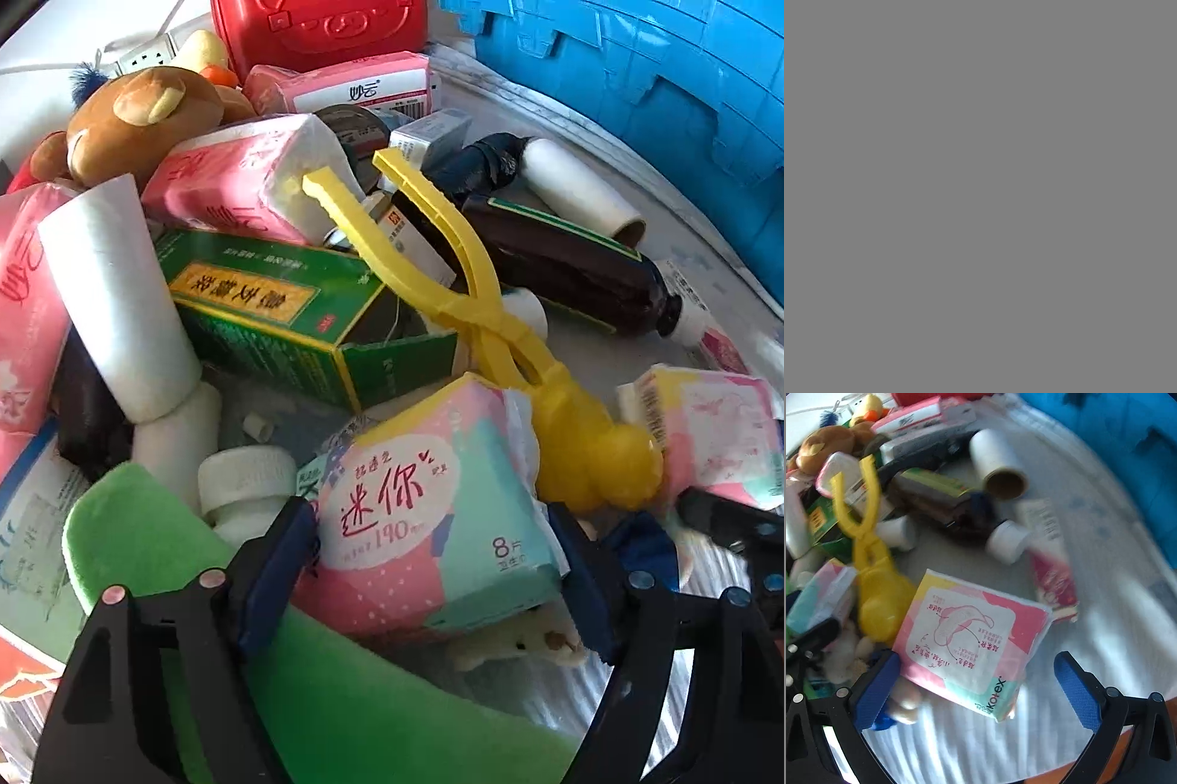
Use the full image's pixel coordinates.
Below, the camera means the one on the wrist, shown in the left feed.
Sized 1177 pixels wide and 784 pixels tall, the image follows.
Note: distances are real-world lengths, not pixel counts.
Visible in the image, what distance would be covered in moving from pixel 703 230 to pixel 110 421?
0.428 metres

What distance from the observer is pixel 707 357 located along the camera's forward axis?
0.157 m

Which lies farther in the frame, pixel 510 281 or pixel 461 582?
pixel 510 281

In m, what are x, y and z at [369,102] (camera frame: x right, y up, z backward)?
(-0.022, 0.216, -0.215)

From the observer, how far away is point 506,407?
0.352 ft

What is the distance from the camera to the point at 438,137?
0.172 m

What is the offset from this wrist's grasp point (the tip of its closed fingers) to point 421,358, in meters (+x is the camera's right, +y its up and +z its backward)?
(0.000, 0.053, -0.010)

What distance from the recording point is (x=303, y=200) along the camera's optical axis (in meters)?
0.140

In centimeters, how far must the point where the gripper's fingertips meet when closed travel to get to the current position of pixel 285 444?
7.4

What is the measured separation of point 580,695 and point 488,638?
0.233 ft

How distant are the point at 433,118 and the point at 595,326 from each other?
17.3 centimetres

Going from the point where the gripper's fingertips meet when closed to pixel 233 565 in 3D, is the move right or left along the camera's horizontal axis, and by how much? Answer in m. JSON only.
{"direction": "left", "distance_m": 0.050}

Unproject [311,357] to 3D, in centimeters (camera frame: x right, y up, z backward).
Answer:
(-2.9, 1.2, -13.2)

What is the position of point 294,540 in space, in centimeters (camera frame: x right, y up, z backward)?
(-2.7, -4.0, -9.3)

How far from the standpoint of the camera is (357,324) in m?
0.128

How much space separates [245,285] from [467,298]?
0.091 m

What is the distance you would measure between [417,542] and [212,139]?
0.206 meters

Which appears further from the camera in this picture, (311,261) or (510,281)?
(510,281)

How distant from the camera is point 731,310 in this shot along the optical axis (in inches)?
7.25

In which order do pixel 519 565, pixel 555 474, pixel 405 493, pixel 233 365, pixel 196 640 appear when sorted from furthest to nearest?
pixel 233 365 → pixel 555 474 → pixel 405 493 → pixel 519 565 → pixel 196 640

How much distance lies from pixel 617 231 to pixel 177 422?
0.827 ft

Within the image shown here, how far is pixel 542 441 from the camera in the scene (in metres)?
0.129

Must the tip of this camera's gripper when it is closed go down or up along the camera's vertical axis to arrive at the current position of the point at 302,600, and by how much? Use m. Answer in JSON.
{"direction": "down", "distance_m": 0.022}

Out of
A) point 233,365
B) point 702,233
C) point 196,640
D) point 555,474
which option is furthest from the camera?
point 702,233

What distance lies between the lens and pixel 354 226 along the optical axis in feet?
0.434

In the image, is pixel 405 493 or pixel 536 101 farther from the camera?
pixel 536 101

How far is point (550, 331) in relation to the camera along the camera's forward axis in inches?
7.20
